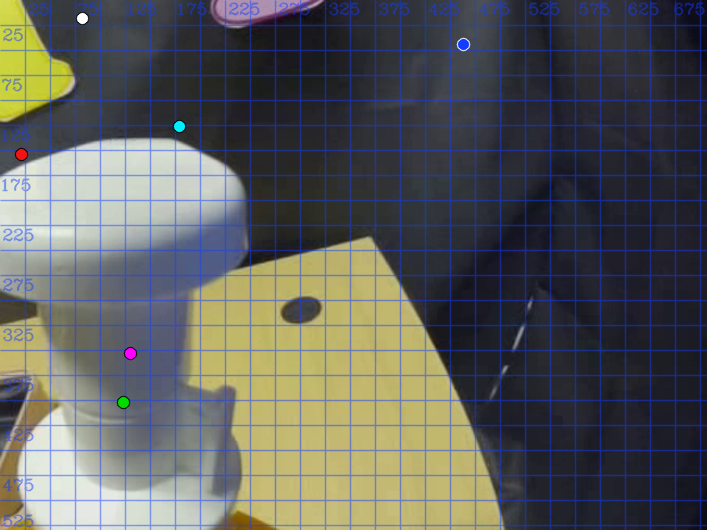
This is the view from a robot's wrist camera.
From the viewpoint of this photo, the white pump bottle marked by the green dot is 65 mm away.
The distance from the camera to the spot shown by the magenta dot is 62 mm.
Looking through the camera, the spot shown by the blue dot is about 748 mm away.
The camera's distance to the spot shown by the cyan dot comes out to 703 mm.
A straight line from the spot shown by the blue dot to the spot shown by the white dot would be 566 mm long.
